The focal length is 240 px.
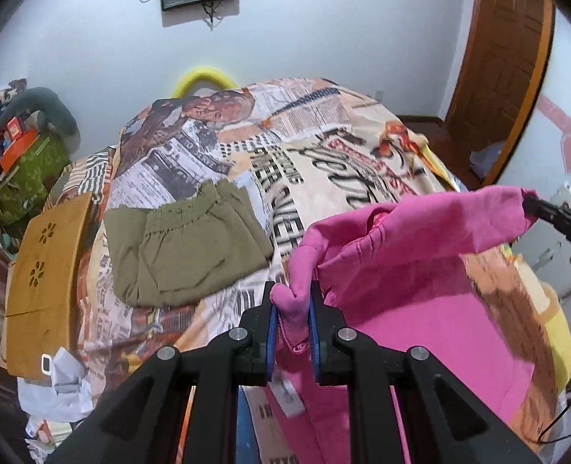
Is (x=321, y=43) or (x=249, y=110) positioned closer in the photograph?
(x=249, y=110)

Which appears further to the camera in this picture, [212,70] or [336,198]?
[212,70]

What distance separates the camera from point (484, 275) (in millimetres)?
292

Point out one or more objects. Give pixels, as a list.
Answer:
- pink pants (425, 259)
- wooden board (42, 278)

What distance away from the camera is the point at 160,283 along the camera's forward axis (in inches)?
12.46

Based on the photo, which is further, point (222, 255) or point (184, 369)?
point (222, 255)

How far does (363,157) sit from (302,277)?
1.406 ft

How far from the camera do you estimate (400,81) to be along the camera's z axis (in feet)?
4.780

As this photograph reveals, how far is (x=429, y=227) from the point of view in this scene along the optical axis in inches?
5.47

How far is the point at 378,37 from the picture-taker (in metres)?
1.116

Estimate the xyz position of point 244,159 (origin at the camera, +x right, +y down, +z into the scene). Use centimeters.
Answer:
(-8.8, -15.5, 48.5)

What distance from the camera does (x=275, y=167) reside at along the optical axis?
1.356ft

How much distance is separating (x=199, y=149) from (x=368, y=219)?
500 millimetres

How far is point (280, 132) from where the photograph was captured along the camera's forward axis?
547 millimetres

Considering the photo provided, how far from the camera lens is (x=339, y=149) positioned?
499 mm

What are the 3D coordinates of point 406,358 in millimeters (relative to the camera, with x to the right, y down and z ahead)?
(42, 44, 66)

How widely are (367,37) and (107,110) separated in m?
1.721

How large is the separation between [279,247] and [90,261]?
1.257 ft
